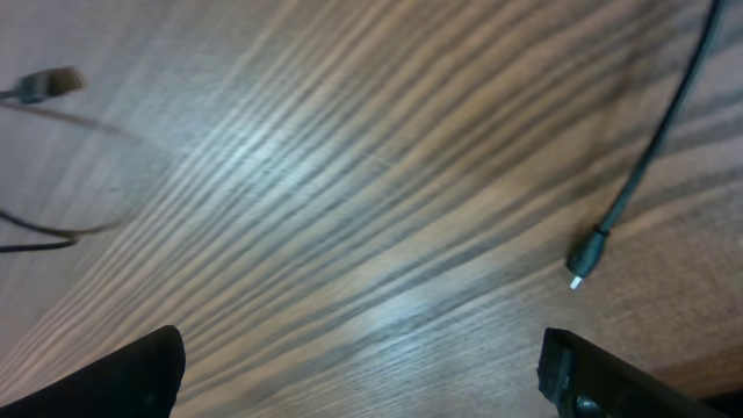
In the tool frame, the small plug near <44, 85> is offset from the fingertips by 18 cm to the left, 5 cm up and 14 cm forward.
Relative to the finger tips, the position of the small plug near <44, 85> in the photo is higher.
